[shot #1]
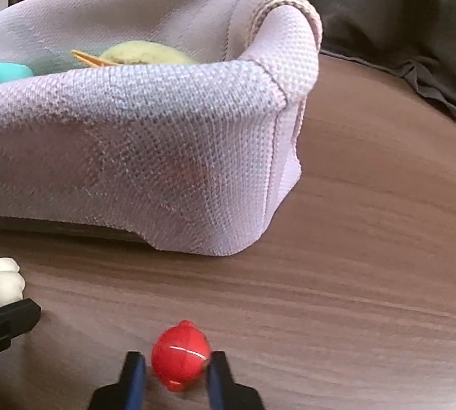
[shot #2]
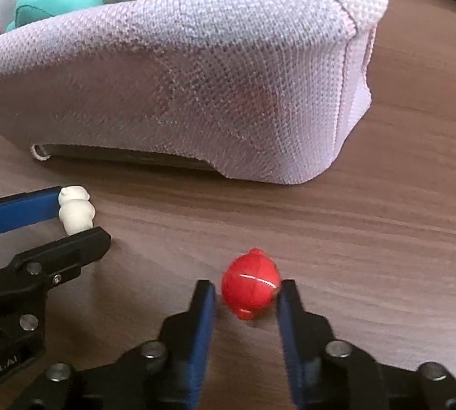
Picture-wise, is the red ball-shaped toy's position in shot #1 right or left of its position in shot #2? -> left
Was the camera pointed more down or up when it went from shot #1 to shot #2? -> down
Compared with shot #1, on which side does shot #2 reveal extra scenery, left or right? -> left
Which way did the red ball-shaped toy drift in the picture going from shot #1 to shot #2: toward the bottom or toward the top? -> toward the top
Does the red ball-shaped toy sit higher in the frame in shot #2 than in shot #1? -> yes
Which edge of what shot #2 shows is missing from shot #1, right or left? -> left
